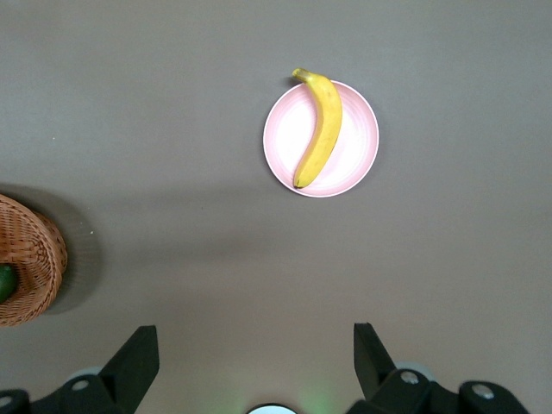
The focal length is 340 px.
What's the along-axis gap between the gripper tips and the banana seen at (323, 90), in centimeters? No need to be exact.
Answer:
39 cm
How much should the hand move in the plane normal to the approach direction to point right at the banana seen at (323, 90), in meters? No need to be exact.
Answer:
0.09 m right; 0.20 m up
